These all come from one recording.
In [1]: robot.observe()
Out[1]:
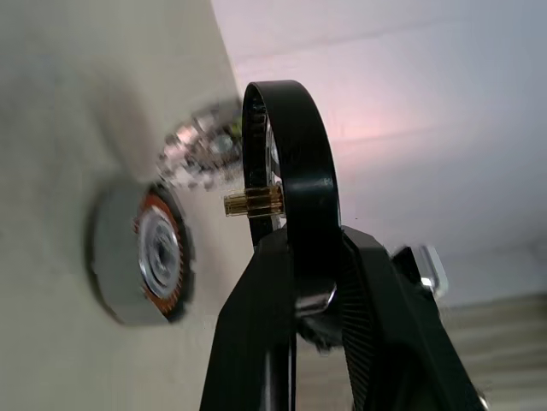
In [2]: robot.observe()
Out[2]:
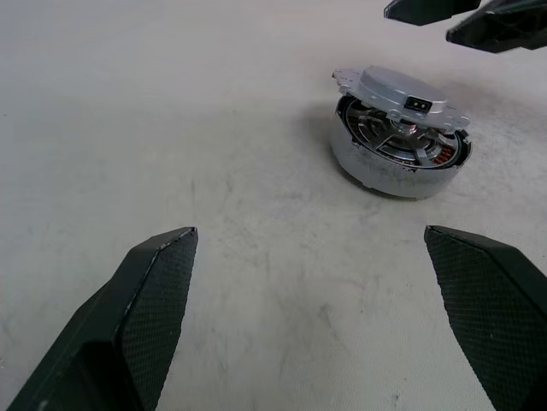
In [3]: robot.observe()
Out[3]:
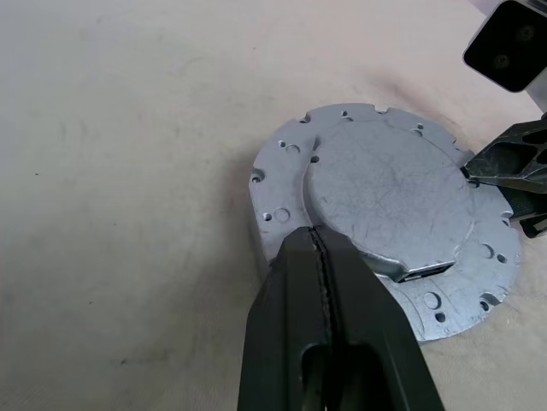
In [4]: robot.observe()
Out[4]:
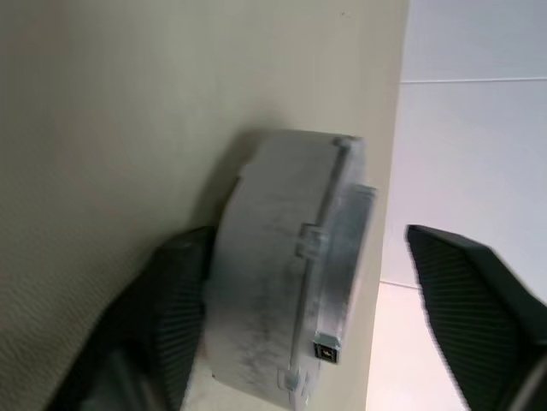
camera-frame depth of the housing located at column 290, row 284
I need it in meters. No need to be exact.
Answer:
0.08
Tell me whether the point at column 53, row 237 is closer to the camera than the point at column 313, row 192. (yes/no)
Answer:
yes
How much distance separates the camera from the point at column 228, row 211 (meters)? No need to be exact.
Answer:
0.09
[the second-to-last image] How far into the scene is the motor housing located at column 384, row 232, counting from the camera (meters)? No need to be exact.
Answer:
0.10
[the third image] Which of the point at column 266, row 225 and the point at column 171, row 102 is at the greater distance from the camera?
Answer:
point at column 171, row 102
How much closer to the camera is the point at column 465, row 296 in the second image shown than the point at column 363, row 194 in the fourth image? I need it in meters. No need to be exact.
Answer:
0.02
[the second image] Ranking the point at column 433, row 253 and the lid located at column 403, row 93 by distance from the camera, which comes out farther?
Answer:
lid located at column 403, row 93
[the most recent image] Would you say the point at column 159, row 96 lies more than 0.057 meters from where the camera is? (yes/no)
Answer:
yes
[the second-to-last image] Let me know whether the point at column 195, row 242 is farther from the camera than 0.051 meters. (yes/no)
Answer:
yes
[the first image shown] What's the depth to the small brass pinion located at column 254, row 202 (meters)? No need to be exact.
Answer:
0.12
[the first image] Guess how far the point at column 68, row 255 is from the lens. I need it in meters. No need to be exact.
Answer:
0.16
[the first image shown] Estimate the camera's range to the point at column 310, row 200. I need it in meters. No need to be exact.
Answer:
0.09
